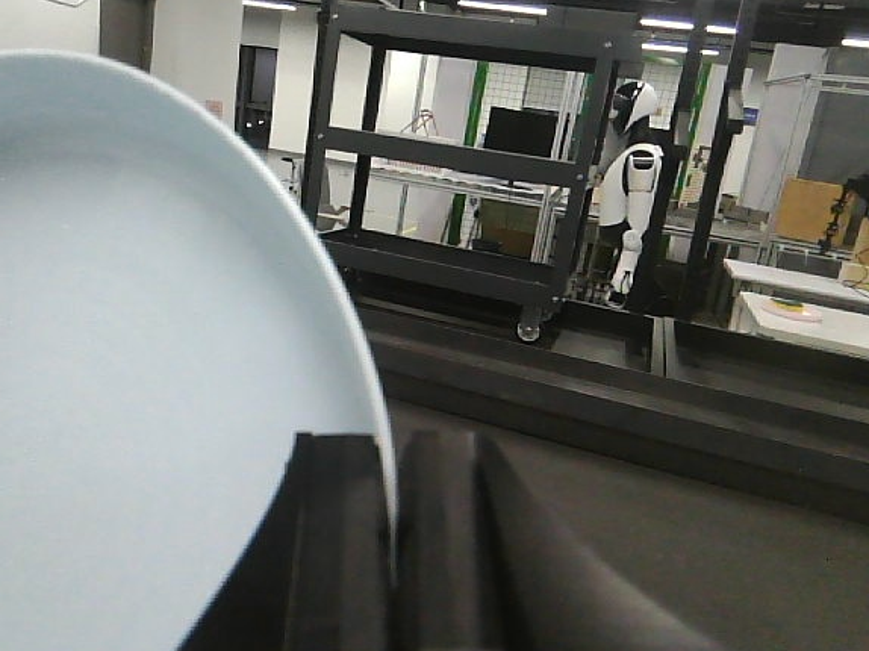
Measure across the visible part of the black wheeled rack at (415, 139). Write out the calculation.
Real size ≈ 72.7 cm
Opposite edges: (312, 110), (587, 188)
Size in pixels = √((587 - 312)² + (188 - 110)²) = 286 px
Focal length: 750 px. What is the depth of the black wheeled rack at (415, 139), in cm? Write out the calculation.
Distance from the camera = focal length · real size / size in pixels = 750 · 72.7 / 286 = 190.6 cm
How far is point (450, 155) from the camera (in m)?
1.871
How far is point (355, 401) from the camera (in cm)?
13.8
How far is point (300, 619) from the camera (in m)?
0.074
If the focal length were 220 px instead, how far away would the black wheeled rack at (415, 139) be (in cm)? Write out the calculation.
Distance from the camera = focal length · real size / size in pixels = 220 · 72.7 / 286 = 55.9 cm
